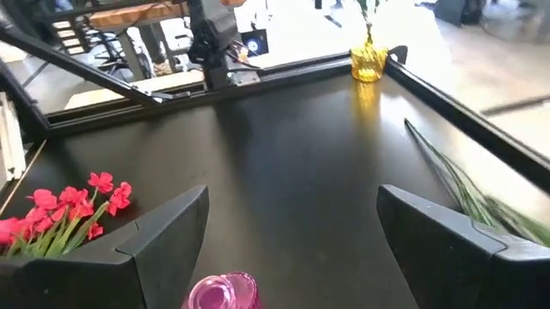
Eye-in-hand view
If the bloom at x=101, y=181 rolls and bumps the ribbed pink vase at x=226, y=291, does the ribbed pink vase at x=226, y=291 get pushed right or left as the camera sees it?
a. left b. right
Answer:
b
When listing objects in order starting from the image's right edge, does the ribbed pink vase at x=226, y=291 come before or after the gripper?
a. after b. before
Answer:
a
